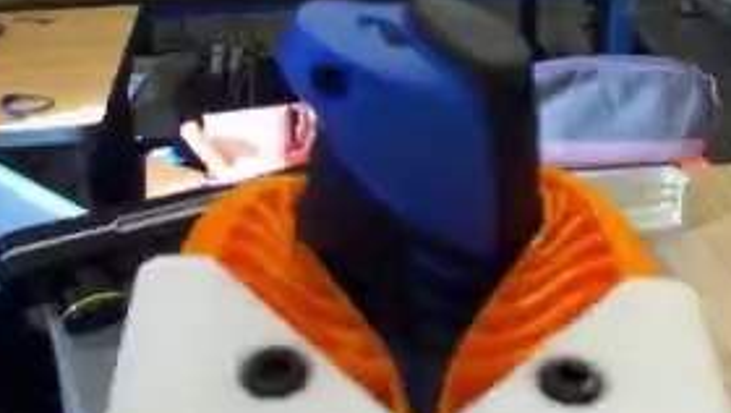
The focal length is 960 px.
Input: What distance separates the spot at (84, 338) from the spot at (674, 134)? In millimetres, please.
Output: About 875 millimetres.
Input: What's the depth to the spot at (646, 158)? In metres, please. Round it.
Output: About 1.01 metres.
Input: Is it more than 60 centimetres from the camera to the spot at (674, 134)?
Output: Yes.
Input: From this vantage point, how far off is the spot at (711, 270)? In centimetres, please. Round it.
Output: About 83 centimetres.
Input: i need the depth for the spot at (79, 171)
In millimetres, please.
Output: About 1338 millimetres.
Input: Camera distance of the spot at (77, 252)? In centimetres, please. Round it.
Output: About 29 centimetres.
